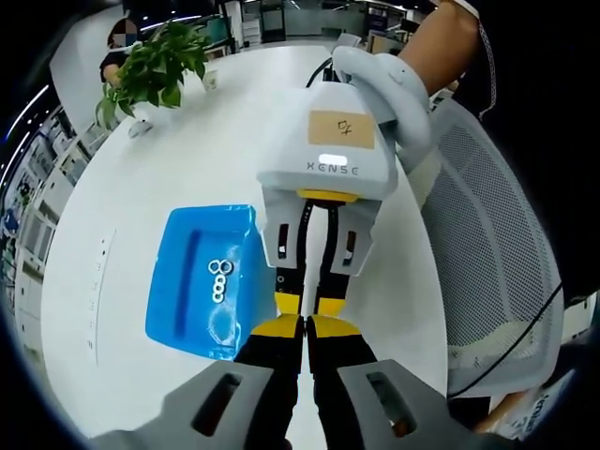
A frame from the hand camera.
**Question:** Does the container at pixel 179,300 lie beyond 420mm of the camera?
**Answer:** Nope

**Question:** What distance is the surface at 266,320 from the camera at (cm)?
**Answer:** ~20.4cm

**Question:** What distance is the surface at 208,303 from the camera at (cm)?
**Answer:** ~21.0cm

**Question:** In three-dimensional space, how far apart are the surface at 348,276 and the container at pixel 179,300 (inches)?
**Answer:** ~8.3in

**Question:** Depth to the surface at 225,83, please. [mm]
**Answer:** ~592mm

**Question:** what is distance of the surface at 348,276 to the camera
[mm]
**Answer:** ~150mm

